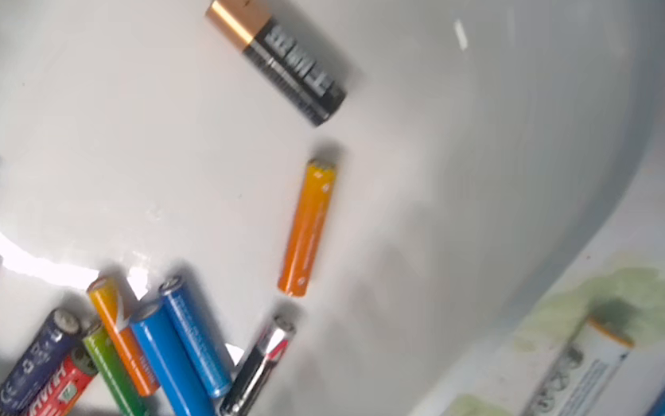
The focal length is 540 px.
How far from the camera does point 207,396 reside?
0.199 meters

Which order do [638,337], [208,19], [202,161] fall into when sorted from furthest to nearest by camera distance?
[638,337] → [202,161] → [208,19]

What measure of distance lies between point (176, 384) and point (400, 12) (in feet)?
0.463

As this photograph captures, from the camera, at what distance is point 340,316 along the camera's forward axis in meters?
0.202

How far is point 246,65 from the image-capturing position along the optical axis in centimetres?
17.3

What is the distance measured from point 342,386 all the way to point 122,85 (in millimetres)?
122

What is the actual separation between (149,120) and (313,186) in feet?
0.194

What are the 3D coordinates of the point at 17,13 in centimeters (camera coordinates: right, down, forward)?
(-10.5, -6.1, 16.0)

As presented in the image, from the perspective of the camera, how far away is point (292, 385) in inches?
7.96

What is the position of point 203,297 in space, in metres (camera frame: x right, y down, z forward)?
(-0.048, 0.031, 0.195)

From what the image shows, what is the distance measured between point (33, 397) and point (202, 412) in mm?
67

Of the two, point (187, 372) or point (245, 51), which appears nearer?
point (245, 51)

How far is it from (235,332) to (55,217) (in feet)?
0.256

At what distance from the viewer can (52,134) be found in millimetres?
171

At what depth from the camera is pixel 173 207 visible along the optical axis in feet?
0.602

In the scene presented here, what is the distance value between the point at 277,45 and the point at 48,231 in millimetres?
104

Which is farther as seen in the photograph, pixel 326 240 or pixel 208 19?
pixel 326 240

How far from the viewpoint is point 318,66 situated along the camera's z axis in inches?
6.77

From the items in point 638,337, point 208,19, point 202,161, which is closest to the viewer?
point 208,19

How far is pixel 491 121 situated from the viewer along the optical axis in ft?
0.624

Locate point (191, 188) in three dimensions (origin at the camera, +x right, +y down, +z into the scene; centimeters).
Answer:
(-5.0, -0.6, 18.2)

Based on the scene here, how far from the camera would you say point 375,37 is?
177 millimetres
